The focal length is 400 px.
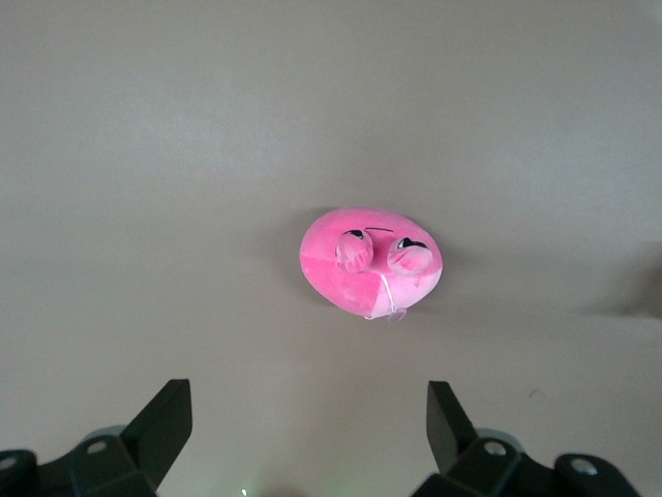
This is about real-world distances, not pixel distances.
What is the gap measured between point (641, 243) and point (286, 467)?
0.675 meters

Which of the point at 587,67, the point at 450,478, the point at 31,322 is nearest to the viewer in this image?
the point at 450,478

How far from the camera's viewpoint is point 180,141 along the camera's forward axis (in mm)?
592

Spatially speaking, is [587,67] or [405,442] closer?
[587,67]

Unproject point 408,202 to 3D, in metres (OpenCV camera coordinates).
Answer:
(0.111, -0.076, 0.603)

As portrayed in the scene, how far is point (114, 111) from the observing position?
587 mm

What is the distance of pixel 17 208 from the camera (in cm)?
61.2

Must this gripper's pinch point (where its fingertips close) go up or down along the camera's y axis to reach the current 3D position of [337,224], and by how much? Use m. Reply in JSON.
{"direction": "up", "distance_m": 0.098}

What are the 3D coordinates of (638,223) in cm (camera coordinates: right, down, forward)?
(46.3, -4.5, 60.4)

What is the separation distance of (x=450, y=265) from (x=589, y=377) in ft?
0.980

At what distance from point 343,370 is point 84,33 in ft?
2.074

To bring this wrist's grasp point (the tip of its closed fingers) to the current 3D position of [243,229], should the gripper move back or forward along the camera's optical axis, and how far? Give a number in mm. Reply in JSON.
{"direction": "forward", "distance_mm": 449}

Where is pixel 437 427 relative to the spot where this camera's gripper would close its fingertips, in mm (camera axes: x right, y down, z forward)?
(45, -4, -30)

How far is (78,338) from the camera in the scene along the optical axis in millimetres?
646

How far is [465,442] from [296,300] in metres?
0.522

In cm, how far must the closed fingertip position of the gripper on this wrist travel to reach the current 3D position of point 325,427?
55.0

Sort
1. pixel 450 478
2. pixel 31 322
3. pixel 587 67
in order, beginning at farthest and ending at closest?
pixel 31 322, pixel 587 67, pixel 450 478

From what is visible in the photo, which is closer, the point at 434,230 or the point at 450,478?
the point at 450,478

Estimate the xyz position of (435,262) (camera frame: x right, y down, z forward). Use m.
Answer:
(0.126, 0.012, 0.497)

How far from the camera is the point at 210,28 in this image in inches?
22.29

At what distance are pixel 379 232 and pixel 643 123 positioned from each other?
0.441 meters

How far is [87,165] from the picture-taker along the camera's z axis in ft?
1.968

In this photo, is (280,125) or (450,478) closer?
(450,478)

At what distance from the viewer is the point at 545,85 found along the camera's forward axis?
57.3 centimetres

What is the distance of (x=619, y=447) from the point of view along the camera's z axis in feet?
2.181

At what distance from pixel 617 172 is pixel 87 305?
84.3 centimetres

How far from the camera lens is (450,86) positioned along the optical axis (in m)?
0.575
